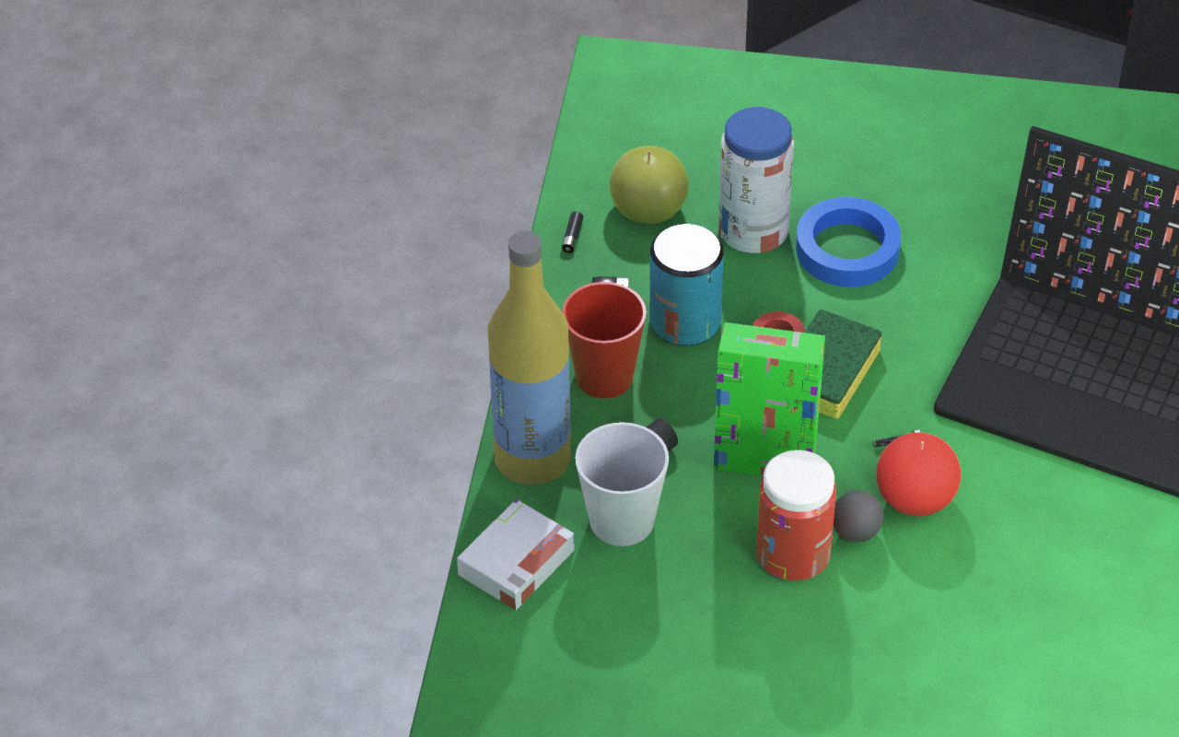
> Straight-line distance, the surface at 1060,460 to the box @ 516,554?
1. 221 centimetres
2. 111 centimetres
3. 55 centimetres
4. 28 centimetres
3. 55 centimetres
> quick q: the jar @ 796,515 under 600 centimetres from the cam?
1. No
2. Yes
2. Yes
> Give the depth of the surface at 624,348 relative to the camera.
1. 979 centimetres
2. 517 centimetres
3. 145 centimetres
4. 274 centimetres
4. 274 centimetres
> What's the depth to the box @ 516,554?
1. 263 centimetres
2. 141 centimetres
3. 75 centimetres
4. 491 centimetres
1. 263 centimetres
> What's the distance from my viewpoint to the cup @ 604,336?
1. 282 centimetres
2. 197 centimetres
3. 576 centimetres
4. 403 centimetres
1. 282 centimetres
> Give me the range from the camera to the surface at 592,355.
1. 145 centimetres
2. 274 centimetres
2. 274 centimetres
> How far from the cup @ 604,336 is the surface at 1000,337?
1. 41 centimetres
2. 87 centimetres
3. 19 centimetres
1. 41 centimetres
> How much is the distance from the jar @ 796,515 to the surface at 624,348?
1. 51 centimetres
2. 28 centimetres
2. 28 centimetres
